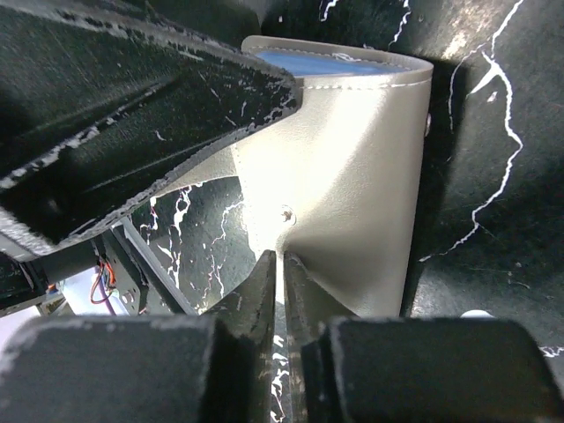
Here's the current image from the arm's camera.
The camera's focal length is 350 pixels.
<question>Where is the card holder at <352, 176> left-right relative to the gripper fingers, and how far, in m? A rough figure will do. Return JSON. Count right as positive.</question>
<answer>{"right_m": 0.02}</answer>
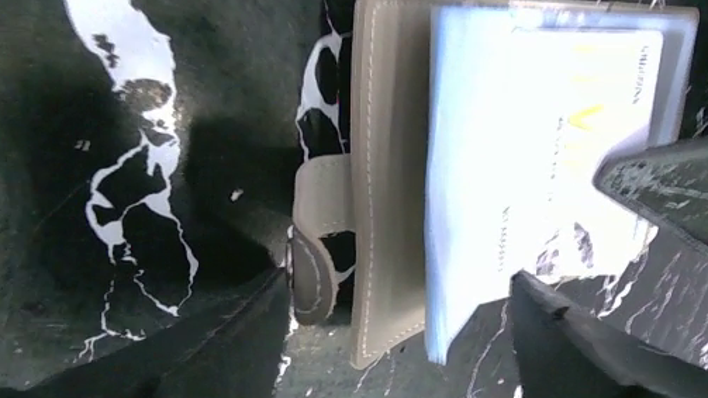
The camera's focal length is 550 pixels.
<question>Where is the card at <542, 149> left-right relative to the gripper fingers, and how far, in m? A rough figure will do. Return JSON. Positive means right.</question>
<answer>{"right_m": 0.05}</answer>
